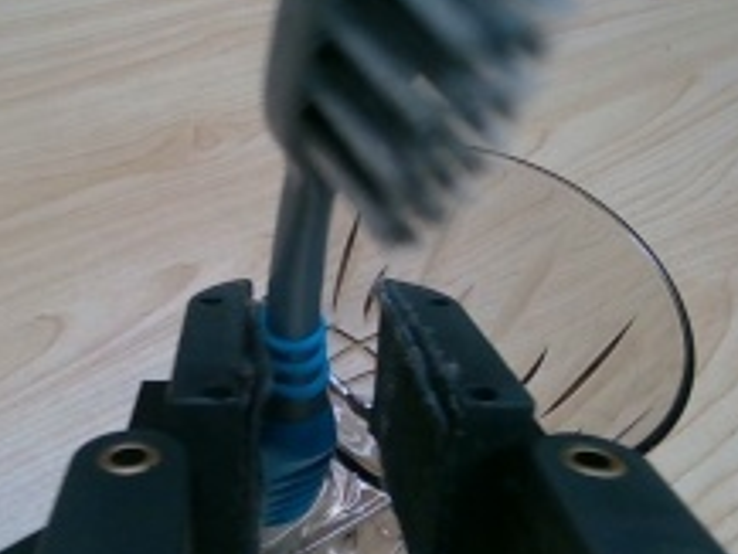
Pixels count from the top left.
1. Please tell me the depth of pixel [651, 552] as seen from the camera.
62mm
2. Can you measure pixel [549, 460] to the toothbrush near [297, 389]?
34mm
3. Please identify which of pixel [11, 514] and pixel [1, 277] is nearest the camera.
pixel [11, 514]
